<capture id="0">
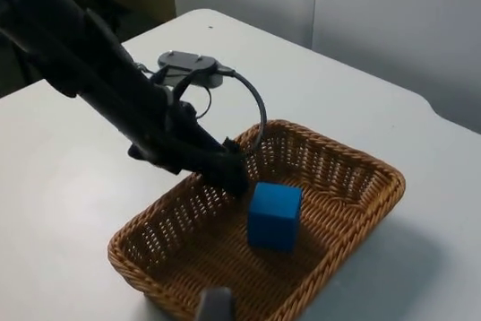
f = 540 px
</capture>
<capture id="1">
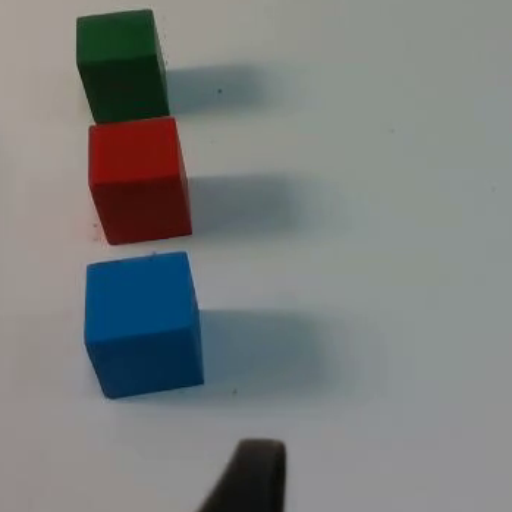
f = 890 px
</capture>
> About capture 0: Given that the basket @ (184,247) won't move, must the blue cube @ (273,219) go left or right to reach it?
left
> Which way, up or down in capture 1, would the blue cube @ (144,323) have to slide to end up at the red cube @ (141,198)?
up
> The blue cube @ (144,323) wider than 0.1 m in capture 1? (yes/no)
no
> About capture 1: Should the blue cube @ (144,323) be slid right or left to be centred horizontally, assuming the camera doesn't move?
right
